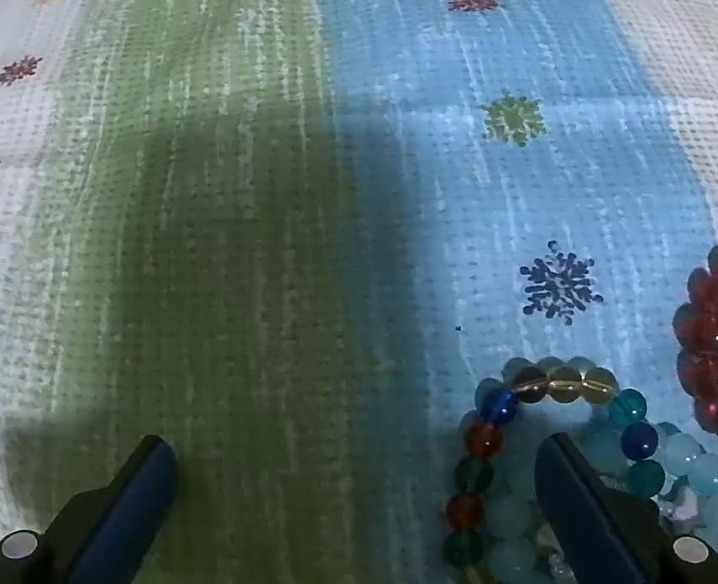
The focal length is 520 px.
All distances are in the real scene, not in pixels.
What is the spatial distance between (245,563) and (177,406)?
0.042 meters

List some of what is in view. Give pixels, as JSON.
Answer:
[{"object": "multicoloured glass-bead bracelet", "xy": [479, 486]}]

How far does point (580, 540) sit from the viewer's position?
83 mm

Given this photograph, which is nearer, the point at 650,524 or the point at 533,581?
the point at 650,524

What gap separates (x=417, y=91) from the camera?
157mm

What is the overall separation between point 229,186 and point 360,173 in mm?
38

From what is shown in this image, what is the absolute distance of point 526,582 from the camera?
10.5cm

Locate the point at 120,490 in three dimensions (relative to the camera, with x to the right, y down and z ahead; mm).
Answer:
(-46, 38, 86)

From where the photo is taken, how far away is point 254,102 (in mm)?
157

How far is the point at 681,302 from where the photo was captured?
0.128 m

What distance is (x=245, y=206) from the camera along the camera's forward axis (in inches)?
5.64

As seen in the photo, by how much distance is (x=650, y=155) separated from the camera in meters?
0.145

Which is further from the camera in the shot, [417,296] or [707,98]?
[707,98]

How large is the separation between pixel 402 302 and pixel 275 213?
0.043 meters

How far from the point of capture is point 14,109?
0.160 metres

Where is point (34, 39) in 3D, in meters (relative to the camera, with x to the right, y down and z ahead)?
(-0.143, -0.113, 0.176)

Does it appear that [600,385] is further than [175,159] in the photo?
No

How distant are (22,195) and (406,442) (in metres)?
0.144
